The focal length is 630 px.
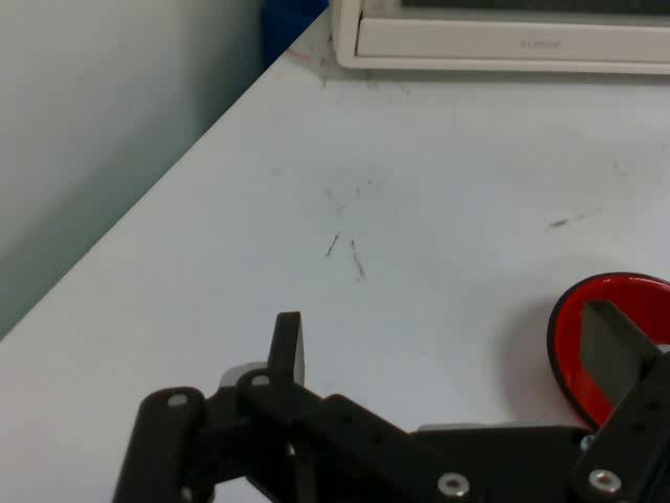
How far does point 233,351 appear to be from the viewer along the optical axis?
0.456 m

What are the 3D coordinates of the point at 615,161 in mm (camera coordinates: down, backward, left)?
(-88, -635, -278)

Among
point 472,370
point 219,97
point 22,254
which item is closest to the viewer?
point 472,370

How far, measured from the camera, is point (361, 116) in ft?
2.116

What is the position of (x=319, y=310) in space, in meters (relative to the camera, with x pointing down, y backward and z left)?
(0.046, -0.488, 0.012)

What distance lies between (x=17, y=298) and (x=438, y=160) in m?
0.430

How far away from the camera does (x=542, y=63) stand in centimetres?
68.0

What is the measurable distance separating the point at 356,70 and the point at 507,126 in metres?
0.172

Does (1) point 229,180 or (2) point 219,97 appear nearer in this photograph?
(1) point 229,180

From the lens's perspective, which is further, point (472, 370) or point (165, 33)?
point (165, 33)

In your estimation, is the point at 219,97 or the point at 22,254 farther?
the point at 219,97

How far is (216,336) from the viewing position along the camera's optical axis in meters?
0.463

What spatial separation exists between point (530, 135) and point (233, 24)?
431mm

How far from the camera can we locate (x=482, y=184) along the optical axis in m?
0.597

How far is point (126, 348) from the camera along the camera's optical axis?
44.9cm

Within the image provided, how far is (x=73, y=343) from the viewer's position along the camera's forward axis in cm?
44.7

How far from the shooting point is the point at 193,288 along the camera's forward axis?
1.597 ft

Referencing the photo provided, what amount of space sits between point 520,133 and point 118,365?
0.445m

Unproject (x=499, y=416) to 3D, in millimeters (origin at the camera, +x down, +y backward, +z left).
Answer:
(117, -447, -115)

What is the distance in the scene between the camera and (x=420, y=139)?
24.82 inches

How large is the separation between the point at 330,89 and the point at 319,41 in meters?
0.085

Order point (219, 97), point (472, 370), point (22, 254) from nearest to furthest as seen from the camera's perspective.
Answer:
point (472, 370)
point (22, 254)
point (219, 97)
